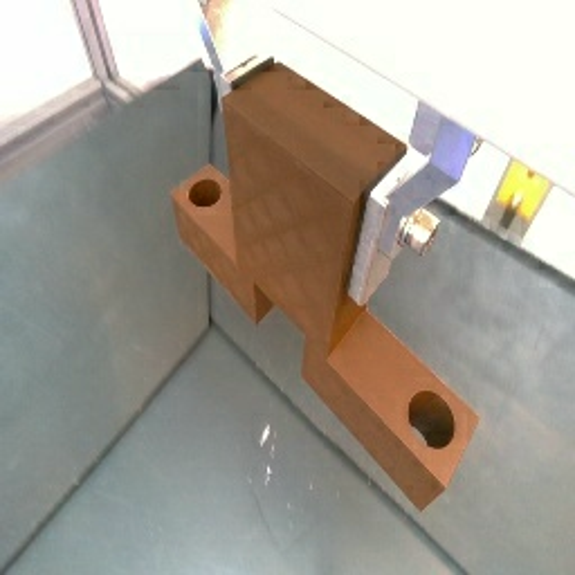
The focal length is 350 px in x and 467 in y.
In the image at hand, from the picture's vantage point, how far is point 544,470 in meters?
0.28

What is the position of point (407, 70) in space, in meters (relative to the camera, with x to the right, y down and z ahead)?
(0.026, -0.034, 0.071)

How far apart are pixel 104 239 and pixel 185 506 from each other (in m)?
0.21

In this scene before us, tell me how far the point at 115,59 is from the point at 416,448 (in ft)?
2.67

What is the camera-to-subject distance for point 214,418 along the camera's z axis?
0.38 m

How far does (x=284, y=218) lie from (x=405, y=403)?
0.08 metres

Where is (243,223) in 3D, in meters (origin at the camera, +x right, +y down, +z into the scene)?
(-0.017, -0.024, 0.166)

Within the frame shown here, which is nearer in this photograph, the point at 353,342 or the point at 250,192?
the point at 250,192

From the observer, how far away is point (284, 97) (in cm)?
13.6

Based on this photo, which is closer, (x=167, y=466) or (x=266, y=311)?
(x=266, y=311)

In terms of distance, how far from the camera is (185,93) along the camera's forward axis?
0.40 meters

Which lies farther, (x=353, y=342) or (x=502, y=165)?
(x=502, y=165)

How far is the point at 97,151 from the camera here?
0.34m

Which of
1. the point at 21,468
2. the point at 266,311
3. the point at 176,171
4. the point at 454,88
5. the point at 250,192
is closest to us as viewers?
the point at 454,88

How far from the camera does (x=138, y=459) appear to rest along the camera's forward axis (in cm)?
35.9

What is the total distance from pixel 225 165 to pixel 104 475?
0.29m

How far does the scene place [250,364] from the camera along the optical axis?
0.41 meters

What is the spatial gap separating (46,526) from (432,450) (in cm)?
35.6

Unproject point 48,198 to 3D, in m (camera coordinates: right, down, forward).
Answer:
(-0.211, -0.062, 0.317)

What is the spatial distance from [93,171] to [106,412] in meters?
0.18

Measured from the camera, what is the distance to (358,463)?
34.9 cm

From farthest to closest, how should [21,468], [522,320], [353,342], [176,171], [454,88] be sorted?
[176,171]
[21,468]
[522,320]
[353,342]
[454,88]

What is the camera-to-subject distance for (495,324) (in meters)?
0.29
